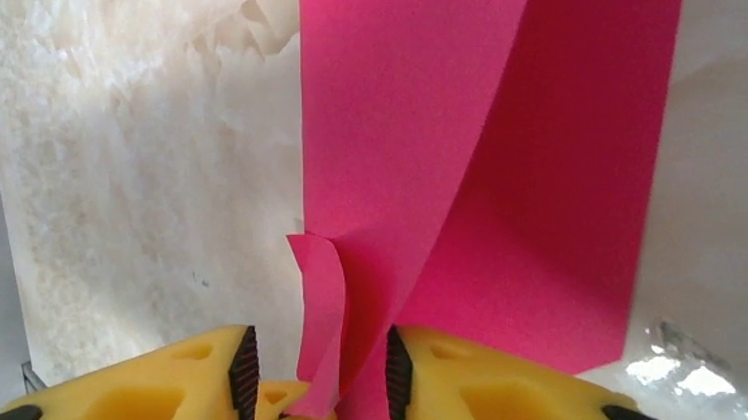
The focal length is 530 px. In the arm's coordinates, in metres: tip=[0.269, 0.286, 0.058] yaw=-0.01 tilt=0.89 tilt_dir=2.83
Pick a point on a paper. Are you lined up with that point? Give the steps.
Paper: pixel (523, 161)
Spot straight below the gripper: (466, 277)
Gap right in the picture ≈ 0.011 m
Gap up in the picture ≈ 0.029 m
Picture right, in the arm's axes = (cos(yaw), sin(yaw)) = (cos(-0.01), sin(-0.01)) = (1.000, -0.010)
Picture up, in the arm's axes = (-sin(yaw), cos(yaw)) = (0.010, 1.000)
Move = gap right * picture right + gap up * picture up = 0.011 * (1.000, -0.010) + 0.029 * (0.010, 1.000) = (0.011, 0.029) m
Target = tip + move = (0.269, 0.286) + (0.011, 0.029) = (0.280, 0.315) m
Distance to move = sqrt(0.011^2 + 0.029^2) = 0.031 m
Lined up (within 0.02 m)? 0.031 >= 0.02, so no
